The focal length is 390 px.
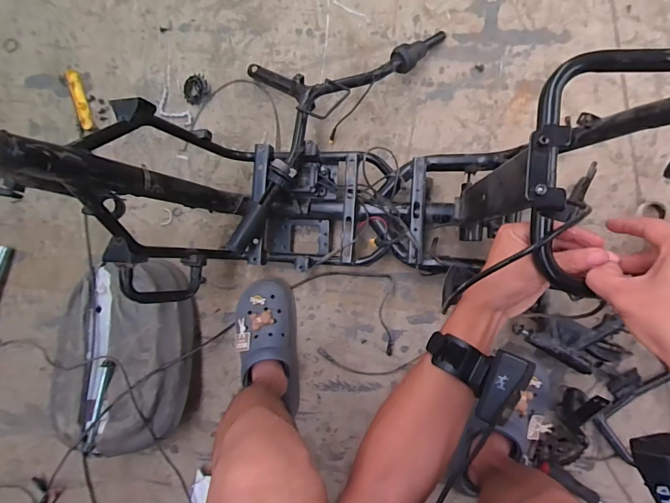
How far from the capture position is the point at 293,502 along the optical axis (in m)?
0.309

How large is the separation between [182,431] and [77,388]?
0.200 metres

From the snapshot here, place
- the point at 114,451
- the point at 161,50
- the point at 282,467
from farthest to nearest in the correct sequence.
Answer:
the point at 161,50 → the point at 114,451 → the point at 282,467

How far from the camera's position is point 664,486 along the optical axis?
0.898 ft

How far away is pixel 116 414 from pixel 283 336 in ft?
1.009

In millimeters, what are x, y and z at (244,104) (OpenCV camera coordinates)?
(-192, -312, 819)

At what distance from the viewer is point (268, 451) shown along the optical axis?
327 millimetres

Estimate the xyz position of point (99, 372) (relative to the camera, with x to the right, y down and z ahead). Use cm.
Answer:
(-40.6, 20.9, 66.7)

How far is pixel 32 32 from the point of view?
84.1 cm

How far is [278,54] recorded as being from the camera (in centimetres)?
82.9

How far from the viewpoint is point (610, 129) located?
0.501 meters

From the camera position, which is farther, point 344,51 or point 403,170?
point 344,51

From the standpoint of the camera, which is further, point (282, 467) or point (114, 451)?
point (114, 451)

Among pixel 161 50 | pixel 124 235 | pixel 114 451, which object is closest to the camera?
pixel 124 235

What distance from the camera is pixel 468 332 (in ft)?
1.295

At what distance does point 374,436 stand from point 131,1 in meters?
1.008

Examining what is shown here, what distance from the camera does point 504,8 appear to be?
0.809 meters

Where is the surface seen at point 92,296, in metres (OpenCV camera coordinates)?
(-0.439, 0.082, 0.699)

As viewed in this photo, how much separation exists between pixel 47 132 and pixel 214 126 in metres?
0.336

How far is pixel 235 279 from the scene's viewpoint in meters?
0.776

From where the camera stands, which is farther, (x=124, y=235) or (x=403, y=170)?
(x=403, y=170)

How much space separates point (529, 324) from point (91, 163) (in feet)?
2.427

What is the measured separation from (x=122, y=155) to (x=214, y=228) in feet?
0.824
